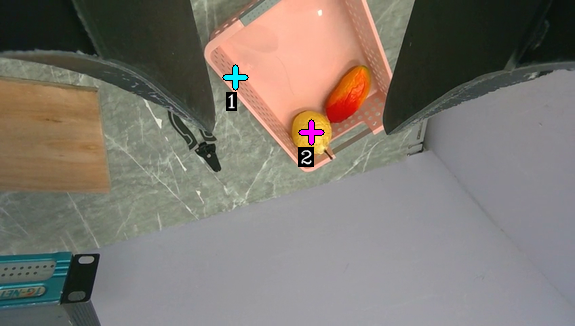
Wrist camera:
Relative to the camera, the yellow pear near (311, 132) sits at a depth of 51 cm.
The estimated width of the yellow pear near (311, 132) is 7 cm.
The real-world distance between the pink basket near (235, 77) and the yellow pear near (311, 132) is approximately 16 cm.
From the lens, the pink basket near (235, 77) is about 44 cm away.
